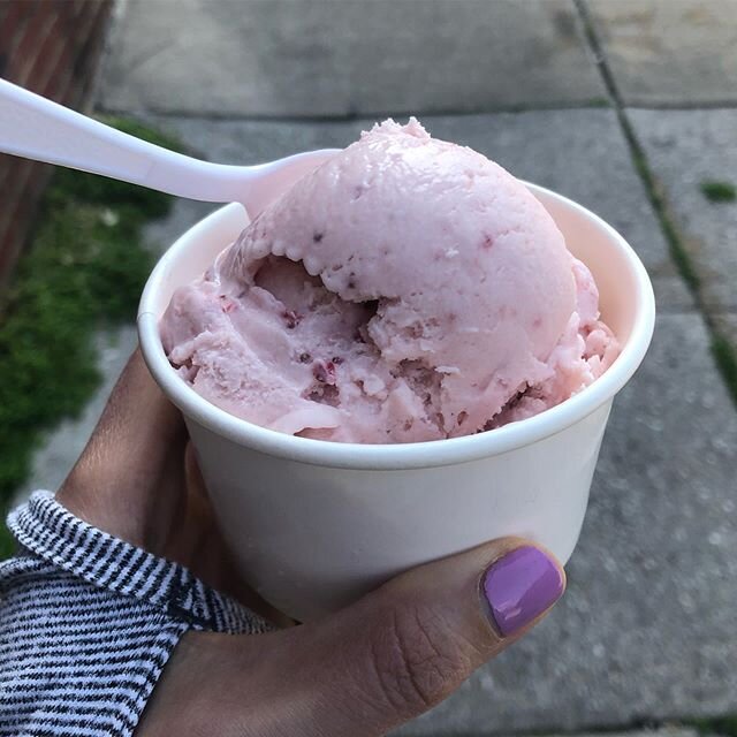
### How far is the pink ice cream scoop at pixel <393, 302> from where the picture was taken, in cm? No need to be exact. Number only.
24

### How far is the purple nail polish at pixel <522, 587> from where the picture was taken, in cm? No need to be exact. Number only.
24

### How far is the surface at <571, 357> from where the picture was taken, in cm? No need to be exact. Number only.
25

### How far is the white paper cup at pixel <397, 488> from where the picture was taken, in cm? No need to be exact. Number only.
23

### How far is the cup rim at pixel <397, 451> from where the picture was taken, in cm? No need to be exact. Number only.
22

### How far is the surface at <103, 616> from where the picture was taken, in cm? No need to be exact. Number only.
25

